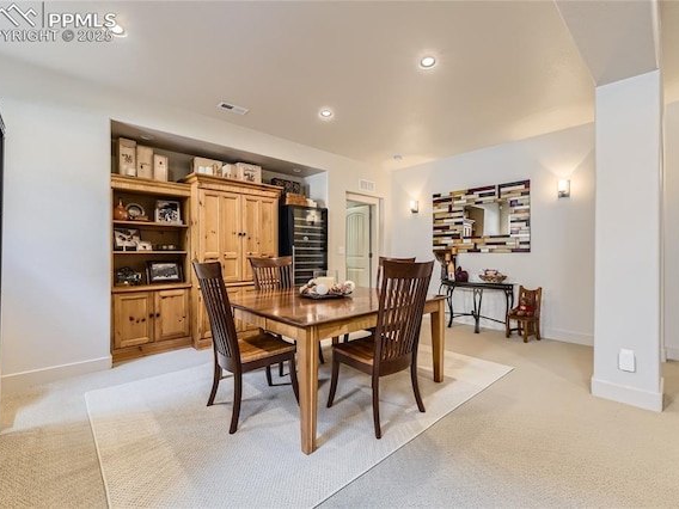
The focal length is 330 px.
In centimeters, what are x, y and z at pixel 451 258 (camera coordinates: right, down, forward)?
(173, 6, 500)

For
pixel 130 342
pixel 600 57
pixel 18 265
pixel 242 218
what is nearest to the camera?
pixel 600 57

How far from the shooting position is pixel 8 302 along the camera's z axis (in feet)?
8.90

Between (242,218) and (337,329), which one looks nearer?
(337,329)

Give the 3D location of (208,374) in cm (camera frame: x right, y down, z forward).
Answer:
(-115, 106, 293)

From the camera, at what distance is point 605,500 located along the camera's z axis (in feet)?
4.56

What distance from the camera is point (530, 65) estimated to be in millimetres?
2577

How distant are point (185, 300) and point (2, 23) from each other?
2.67m

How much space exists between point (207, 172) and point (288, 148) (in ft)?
3.64

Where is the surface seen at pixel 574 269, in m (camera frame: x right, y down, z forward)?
(2.86, 0.18, 3.90)

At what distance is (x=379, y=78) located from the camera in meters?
2.84

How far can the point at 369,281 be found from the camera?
6.08 m

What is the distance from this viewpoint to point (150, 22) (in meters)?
2.22

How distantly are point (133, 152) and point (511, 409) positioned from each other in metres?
4.21

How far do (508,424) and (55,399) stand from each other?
3.18 m

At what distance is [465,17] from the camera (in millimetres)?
2083

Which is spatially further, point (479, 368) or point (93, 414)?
point (479, 368)

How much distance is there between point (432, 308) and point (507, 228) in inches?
103

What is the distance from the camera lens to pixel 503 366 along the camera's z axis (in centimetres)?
305

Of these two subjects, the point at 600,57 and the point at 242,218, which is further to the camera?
the point at 242,218

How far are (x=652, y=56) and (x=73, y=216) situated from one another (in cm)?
450

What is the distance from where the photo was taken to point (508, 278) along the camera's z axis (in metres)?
4.46

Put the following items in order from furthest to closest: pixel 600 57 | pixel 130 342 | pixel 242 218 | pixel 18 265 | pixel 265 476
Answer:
pixel 242 218
pixel 130 342
pixel 18 265
pixel 600 57
pixel 265 476
